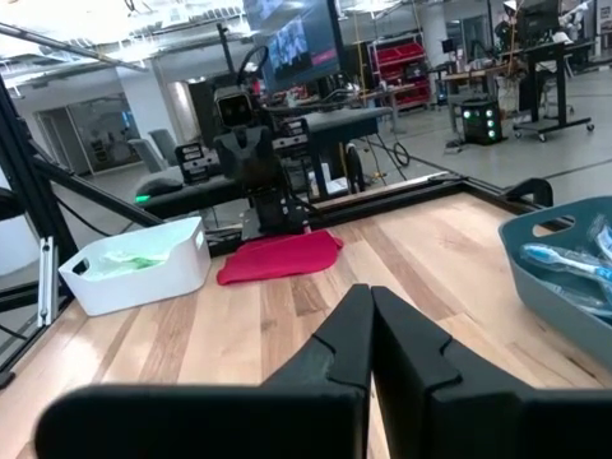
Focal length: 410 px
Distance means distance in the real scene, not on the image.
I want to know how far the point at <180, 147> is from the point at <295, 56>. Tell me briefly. Close to 29 inches.
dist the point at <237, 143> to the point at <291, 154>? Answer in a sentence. The distance is about 3 inches.
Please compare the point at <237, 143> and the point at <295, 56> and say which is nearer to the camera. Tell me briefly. The point at <237, 143>, I think.
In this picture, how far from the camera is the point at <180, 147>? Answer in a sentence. The point at <180, 147> sits about 23 inches away.
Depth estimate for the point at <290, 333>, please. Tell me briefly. Looks like 18 inches.
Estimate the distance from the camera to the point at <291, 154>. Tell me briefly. 24 inches, roughly.
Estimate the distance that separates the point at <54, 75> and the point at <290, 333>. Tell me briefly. Just about 212 inches.
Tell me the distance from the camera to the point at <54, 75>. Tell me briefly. 186 inches.
